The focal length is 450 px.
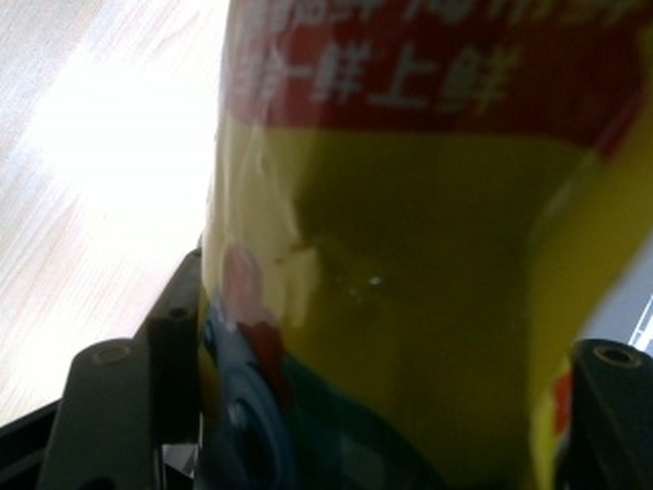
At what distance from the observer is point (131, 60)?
243 millimetres

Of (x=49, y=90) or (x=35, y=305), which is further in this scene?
(x=35, y=305)

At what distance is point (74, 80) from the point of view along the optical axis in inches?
8.22

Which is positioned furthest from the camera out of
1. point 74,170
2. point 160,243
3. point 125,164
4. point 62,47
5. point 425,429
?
point 160,243

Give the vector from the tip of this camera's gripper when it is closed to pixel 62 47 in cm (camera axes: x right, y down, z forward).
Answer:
(-12.0, -9.6, 7.9)

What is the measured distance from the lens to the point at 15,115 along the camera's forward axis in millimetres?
185

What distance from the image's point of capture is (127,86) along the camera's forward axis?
252 mm

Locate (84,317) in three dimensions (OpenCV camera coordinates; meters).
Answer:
(-0.201, 0.060, 0.354)

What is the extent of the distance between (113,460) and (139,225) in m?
0.343

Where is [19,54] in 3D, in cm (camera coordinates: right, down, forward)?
(-12.6, -7.9, 17.2)

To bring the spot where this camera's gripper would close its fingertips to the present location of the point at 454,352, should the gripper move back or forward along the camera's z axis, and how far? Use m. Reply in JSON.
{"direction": "back", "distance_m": 0.058}

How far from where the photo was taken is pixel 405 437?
0.056 m

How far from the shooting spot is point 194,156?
0.398 metres

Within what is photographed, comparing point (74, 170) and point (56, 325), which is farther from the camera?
point (56, 325)

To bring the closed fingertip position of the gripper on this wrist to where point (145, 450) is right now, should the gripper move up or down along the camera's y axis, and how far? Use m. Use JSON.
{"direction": "down", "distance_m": 0.019}

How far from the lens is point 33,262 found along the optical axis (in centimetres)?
25.0

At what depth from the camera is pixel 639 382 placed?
70mm

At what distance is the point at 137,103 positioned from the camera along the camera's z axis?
0.888 feet

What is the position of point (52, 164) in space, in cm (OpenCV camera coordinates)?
(-14.5, -4.3, 22.3)

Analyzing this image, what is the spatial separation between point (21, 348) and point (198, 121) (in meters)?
0.219

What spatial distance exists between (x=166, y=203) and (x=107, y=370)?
0.350m

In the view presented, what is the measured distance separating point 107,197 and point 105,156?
0.037 metres

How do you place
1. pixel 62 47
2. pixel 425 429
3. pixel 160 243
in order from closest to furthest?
pixel 425 429
pixel 62 47
pixel 160 243

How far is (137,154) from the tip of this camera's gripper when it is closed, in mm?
242

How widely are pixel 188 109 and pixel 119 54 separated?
0.361ft
